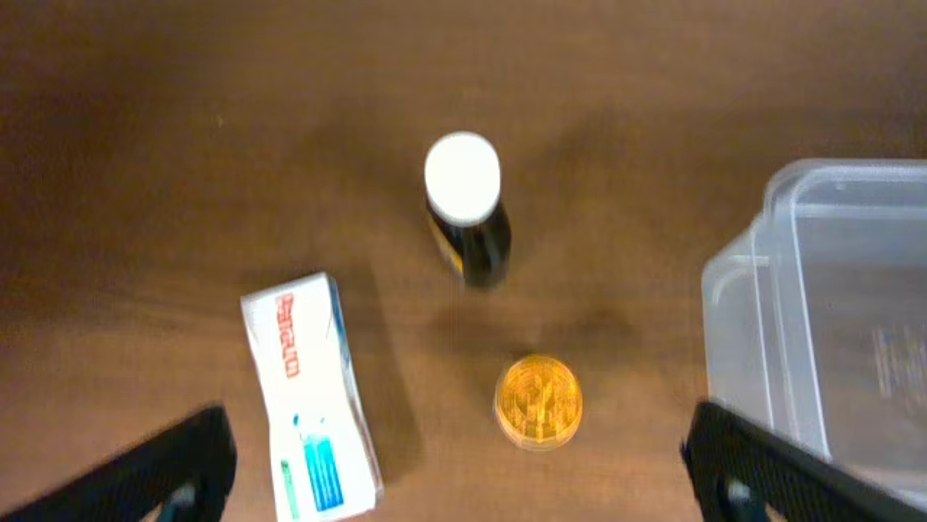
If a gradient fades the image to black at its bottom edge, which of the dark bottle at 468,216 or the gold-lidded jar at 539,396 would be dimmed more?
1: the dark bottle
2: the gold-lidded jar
2: the gold-lidded jar

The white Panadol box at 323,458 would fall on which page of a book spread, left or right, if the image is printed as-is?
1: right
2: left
2: left

